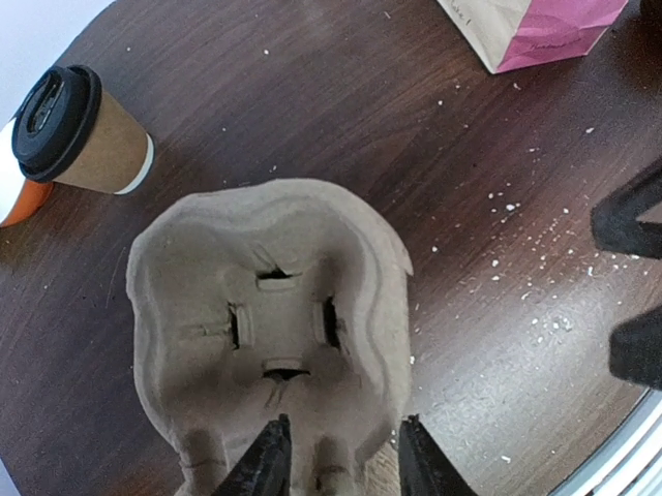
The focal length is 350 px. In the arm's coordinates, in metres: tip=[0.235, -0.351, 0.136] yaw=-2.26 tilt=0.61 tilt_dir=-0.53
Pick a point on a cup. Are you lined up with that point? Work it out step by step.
Cup: at (74, 138)
Spot straight below the gripper: (352, 415)
Gap right in the picture ≈ -0.173 m
Gap up in the picture ≈ 0.139 m
Picture right, in the arm's axes = (cos(yaw), sin(yaw)) = (cos(-2.26), sin(-2.26)) = (-0.636, -0.772)
Picture up, in the arm's axes = (-sin(yaw), cos(yaw)) = (0.772, -0.636)
Move = gap right * picture right + gap up * picture up = -0.173 * (-0.636, -0.772) + 0.139 * (0.772, -0.636) = (0.217, 0.045) m
Target = tip + move = (0.235, -0.351) + (0.217, 0.045) = (0.452, -0.306) m
Length of the move = sqrt(0.217^2 + 0.045^2) = 0.222 m
Lined up (within 0.02 m)? 0.222 >= 0.02, so no
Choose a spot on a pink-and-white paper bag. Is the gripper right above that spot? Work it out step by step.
Pink-and-white paper bag: at (511, 33)
Spot straight below the gripper: (352, 415)
Gap right in the picture ≈ 0.106 m
Gap up in the picture ≈ 0.213 m
Picture right, in the arm's axes = (cos(yaw), sin(yaw)) = (cos(-2.26), sin(-2.26)) = (-0.636, -0.772)
Picture up, in the arm's axes = (-sin(yaw), cos(yaw)) = (0.772, -0.636)
Move = gap right * picture right + gap up * picture up = 0.106 * (-0.636, -0.772) + 0.213 * (0.772, -0.636) = (0.097, -0.217) m
Target = tip + move = (0.235, -0.351) + (0.097, -0.217) = (0.332, -0.568) m
Length of the move = sqrt(0.097^2 + (-0.217)^2) = 0.238 m
Lined up (within 0.02 m)? 0.238 >= 0.02, so no
